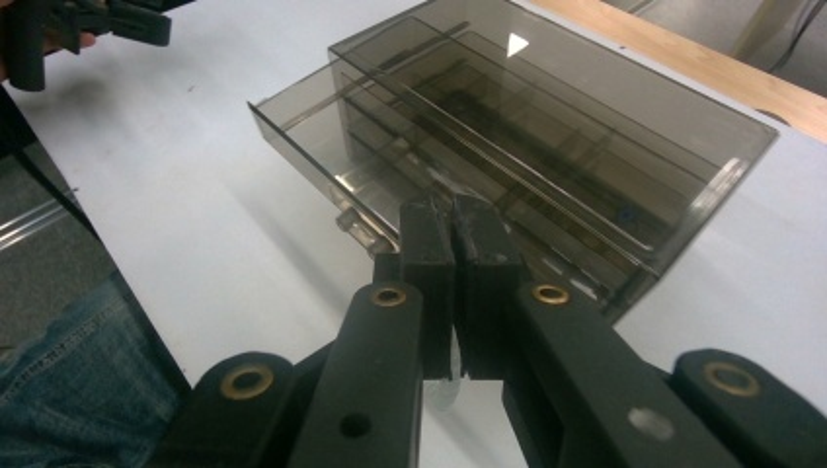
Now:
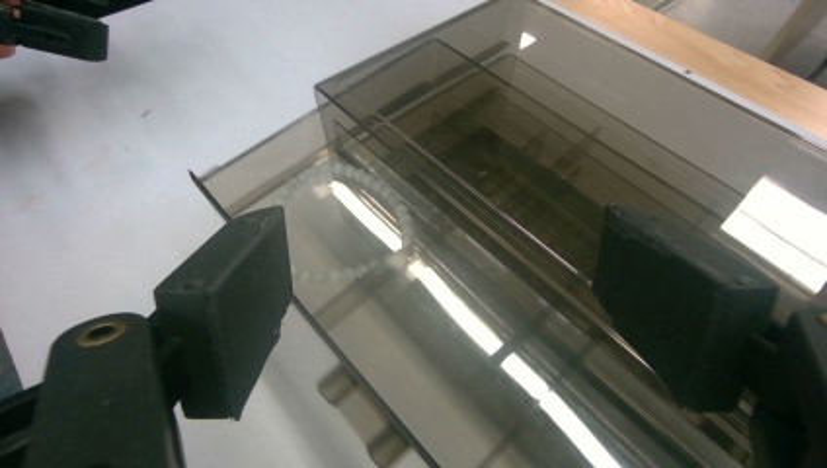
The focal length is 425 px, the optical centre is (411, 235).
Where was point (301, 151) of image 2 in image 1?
[320, 94]
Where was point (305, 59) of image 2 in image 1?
[314, 46]
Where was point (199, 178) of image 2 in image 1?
[255, 105]
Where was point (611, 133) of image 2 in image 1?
[545, 84]
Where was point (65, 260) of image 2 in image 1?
[141, 192]
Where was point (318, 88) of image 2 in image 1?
[331, 49]
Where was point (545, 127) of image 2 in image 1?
[499, 84]
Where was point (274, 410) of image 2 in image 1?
[303, 283]
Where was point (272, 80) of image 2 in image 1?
[289, 62]
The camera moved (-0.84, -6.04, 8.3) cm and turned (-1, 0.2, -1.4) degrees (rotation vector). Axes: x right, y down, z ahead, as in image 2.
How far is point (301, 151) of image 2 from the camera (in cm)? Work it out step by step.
In image 1: (320, 94)
Lens distortion: small
Corrected for the turn = (320, 94) rotated by (1, -0.2, 1.4) degrees = (321, 83)
Parallax in y = 83 - 151 = -68 px
Pixels from centre = 83 - 235 = -152 px
Depth = (focal length * move down - pixels from centre * move ahead) / parallax = (425 * (-6.04) - (-152) * 8.3) / (-68) = (-2567 - (-1261.6)) / (-68) = -1305.4 / (-68) = 19.2 cm
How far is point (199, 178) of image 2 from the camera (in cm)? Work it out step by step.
In image 1: (255, 105)
Lens distortion: small
Corrected for the turn = (255, 105) rotated by (1, -0.2, 1.4) degrees = (256, 93)
Parallax in y = 93 - 178 = -85 px
Pixels from centre = 93 - 235 = -142 px
Depth = (focal length * move down - pixels from centre * move ahead) / parallax = (425 * (-6.04) - (-142) * 8.3) / (-85) = (-2567 - (-1178.6)) / (-85) = -1388.4 / (-85) = 16.3 cm
